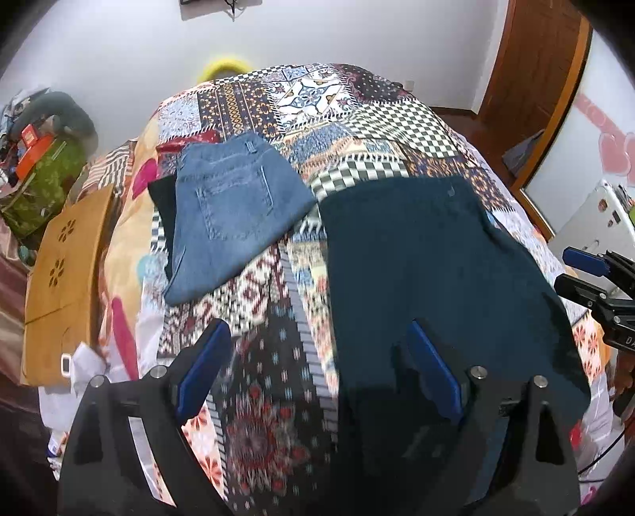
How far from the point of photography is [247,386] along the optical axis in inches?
7.77

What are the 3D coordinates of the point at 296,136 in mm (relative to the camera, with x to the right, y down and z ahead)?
(-49, -261, 490)

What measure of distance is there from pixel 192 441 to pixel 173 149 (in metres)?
0.556

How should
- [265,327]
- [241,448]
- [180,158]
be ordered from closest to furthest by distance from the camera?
1. [241,448]
2. [265,327]
3. [180,158]

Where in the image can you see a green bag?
(44, 186)

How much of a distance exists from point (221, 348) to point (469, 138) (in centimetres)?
214.4

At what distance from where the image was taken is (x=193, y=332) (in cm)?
28.2

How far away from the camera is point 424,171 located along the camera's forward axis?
38.1 centimetres

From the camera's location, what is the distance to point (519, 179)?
106.0 cm

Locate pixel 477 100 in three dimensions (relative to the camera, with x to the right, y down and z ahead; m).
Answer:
(1.511, -1.475, 1.593)

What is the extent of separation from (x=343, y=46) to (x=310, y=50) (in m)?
0.207

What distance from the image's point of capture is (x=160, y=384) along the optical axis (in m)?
0.060

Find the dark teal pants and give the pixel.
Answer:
(428,254)

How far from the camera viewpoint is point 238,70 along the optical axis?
39.95 inches

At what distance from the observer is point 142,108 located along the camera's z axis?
928 mm

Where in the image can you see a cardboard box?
(63, 286)

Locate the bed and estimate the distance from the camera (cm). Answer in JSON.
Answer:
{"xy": [380, 119], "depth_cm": 48.1}

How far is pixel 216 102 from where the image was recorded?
508 mm

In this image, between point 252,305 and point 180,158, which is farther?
point 180,158

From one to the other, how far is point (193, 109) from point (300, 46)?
1.001 metres

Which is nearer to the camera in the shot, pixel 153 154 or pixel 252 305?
pixel 252 305
